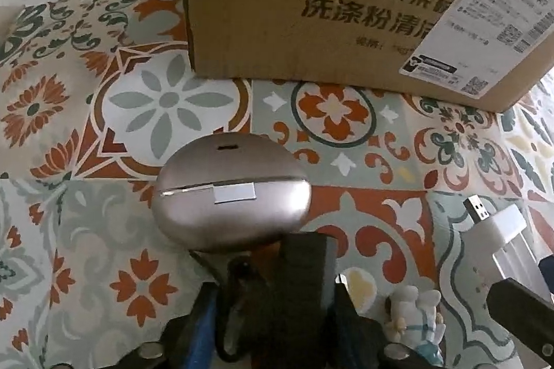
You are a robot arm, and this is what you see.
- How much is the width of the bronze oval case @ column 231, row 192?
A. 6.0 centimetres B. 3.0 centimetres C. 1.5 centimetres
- A. 6.0 centimetres
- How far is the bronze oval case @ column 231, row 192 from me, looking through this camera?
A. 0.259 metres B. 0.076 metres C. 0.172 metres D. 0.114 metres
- D. 0.114 metres
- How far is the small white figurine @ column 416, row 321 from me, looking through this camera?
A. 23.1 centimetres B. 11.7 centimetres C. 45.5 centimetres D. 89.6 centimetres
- B. 11.7 centimetres
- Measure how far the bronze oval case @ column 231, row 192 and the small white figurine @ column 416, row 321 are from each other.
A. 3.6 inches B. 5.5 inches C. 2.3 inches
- A. 3.6 inches
